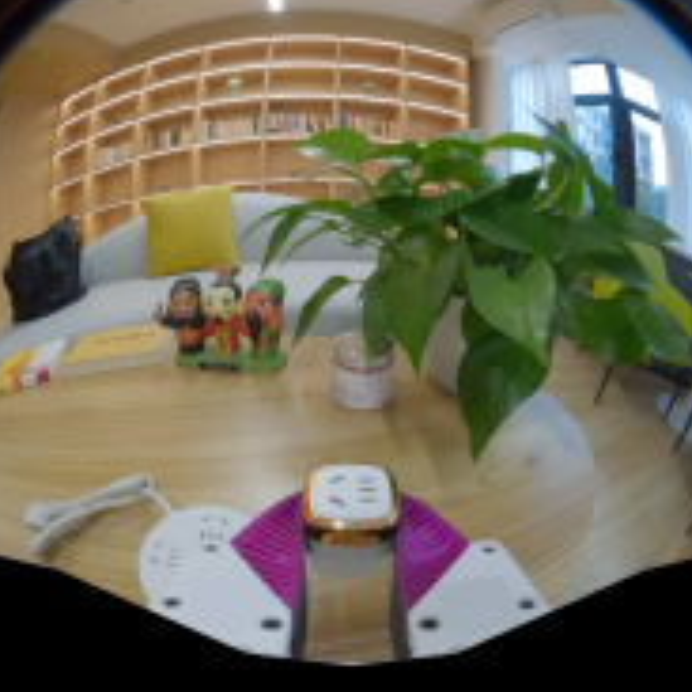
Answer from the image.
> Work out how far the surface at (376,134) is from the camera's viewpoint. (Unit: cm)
approximately 240 cm
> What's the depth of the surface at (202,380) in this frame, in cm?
approximately 42 cm
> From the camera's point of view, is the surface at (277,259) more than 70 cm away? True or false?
true
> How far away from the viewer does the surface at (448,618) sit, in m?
approximately 0.06 m
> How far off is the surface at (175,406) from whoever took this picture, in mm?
approximately 361 mm
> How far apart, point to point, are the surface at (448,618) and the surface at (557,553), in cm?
approximately 23 cm
